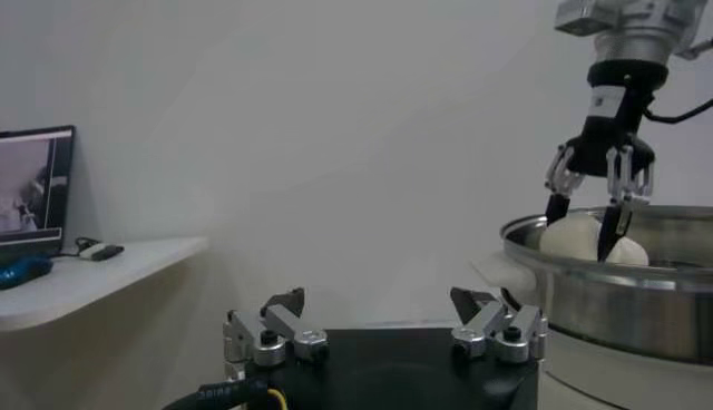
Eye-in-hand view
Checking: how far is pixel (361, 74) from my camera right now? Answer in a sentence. The estimated depth of pixel (361, 74) from the camera is 64.0 centimeters.
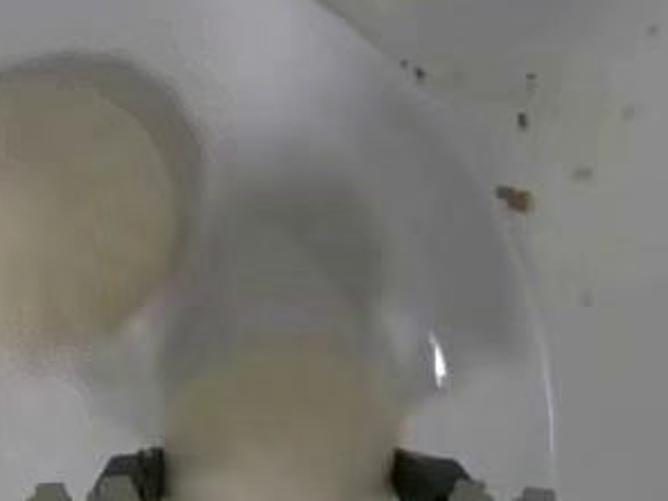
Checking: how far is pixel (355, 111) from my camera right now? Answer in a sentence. The estimated depth of pixel (355, 111) from the camera is 25.0 centimeters.
